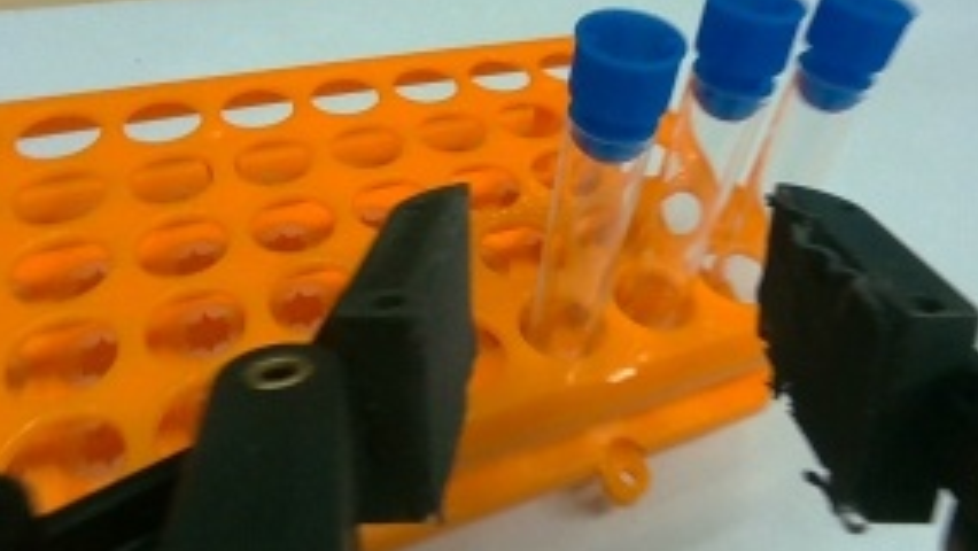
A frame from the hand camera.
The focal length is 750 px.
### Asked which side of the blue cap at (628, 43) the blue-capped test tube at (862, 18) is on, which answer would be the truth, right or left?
Right

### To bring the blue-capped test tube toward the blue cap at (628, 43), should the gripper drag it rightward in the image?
No

